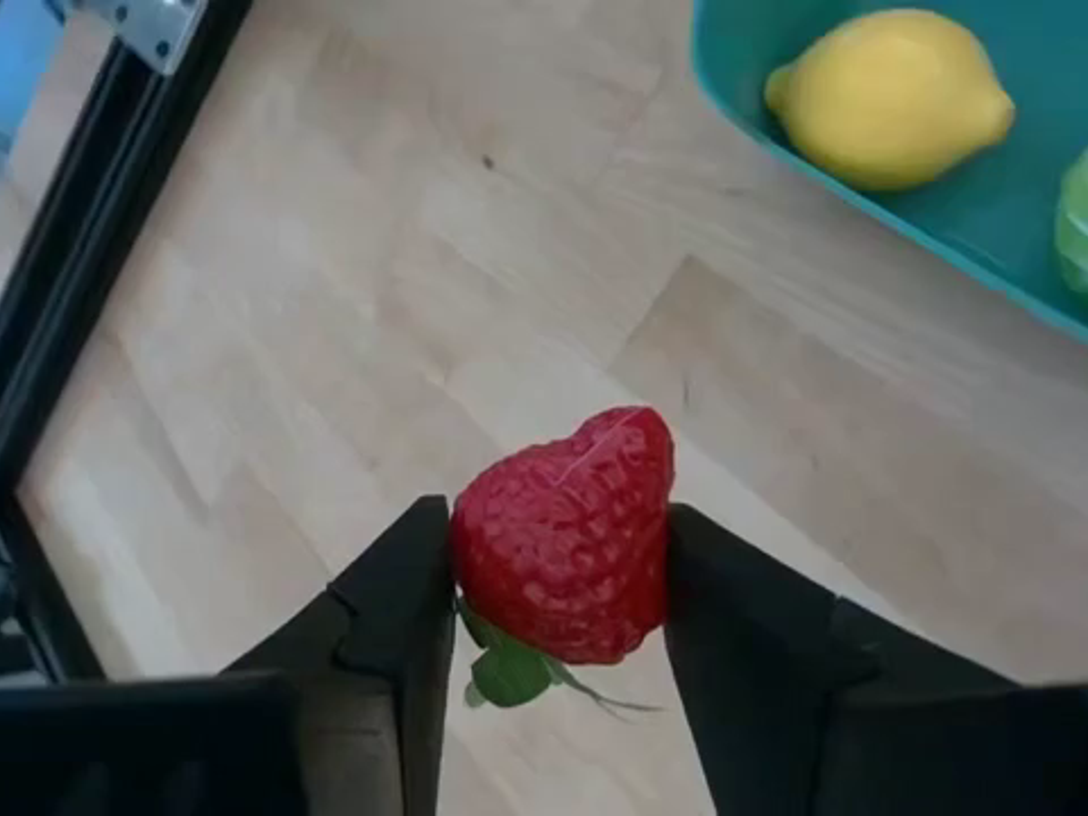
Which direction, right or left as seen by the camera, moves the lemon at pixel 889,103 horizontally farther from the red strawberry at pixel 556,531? right
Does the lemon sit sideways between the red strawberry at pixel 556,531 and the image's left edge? no
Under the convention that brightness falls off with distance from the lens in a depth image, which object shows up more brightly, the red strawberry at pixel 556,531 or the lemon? the red strawberry
